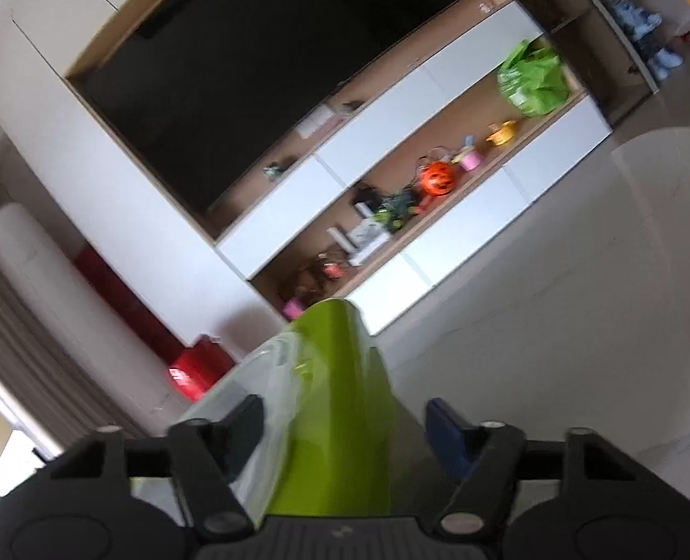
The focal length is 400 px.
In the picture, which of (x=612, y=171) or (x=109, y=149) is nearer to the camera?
(x=612, y=171)

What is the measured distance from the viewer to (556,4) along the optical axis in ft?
4.555

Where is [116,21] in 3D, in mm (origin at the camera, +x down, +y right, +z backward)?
(-1187, -1012, -1316)

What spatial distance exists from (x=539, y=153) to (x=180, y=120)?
1.496 meters

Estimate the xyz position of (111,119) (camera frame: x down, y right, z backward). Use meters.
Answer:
(-0.755, -1.058, -1.514)

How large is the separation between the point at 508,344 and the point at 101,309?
72.70 inches

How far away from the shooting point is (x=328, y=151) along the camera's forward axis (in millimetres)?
1487

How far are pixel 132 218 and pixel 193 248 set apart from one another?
312 millimetres

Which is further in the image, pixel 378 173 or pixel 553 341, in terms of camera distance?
pixel 378 173

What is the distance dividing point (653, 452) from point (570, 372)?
0.324 feet

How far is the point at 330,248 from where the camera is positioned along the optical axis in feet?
6.036

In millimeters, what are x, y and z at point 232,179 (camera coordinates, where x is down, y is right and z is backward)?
(-424, -468, -1613)

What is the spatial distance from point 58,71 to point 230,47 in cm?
85.0

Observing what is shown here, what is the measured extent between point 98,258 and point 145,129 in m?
0.684

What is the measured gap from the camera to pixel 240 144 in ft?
5.149

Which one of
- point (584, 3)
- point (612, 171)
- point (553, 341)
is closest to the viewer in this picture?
point (553, 341)

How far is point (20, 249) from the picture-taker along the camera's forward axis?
57.95 inches

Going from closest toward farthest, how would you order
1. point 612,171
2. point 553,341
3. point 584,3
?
1. point 553,341
2. point 612,171
3. point 584,3

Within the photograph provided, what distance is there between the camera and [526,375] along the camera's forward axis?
0.277 metres

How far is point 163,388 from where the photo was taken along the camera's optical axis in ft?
5.384

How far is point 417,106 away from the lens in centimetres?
143.7

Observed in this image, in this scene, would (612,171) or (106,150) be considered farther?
(106,150)

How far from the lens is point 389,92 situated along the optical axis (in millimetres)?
1424
